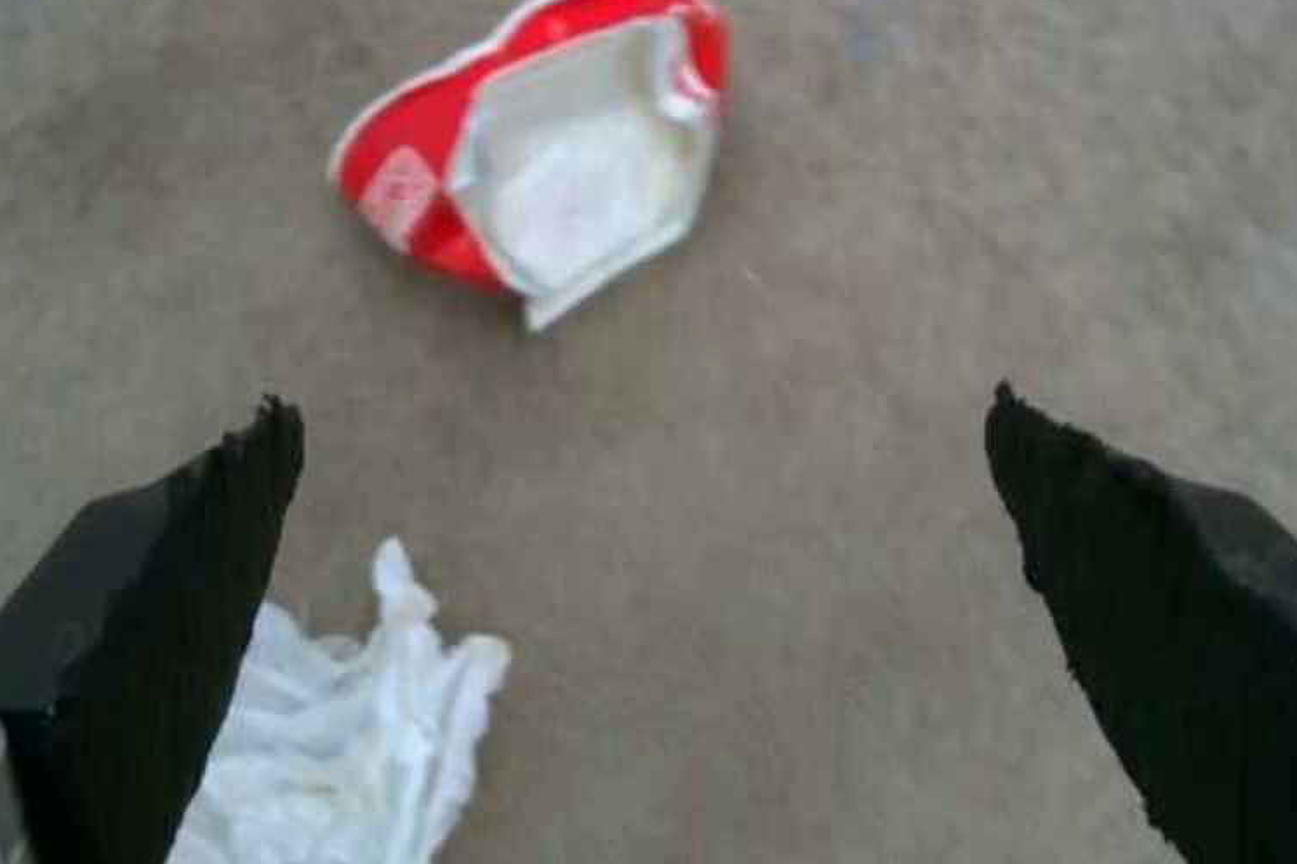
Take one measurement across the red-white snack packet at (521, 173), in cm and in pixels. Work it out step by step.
Real size ≈ 13.2 cm
Endpoints: (404, 251), (727, 39)
Apparent size = √((727 - 404)² + (251 - 39)²) = 386 px
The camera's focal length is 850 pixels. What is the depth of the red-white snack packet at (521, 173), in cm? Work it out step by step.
Distance = focal length · real size / apparent size = 850 · 13.2 / 386 = 29.1 cm
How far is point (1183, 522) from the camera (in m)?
0.086
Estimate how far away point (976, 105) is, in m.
0.350
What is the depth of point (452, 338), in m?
0.324
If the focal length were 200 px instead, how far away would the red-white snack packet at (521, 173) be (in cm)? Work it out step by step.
Distance = focal length · real size / apparent size = 200 · 13.2 / 386 = 6.8 cm
